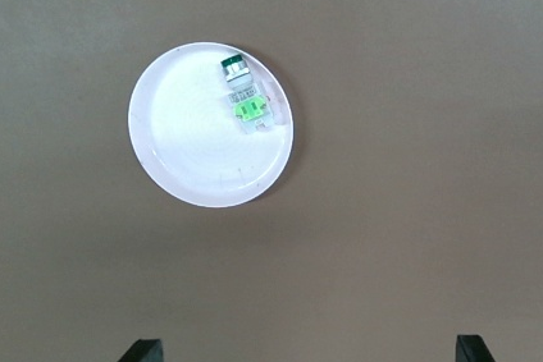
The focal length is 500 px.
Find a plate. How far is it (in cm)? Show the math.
Location: (194, 149)
Endpoints: (128, 124), (292, 124)
Size in pixels = 292 - 128 = 164 px
Physical size ≈ 18.5 cm
Depth = focal length · physical size / size in pixels = 500 · 18.5 / 164 = 56.4 cm
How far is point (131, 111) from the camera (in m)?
0.55
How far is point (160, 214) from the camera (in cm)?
59.5
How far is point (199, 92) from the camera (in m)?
0.56
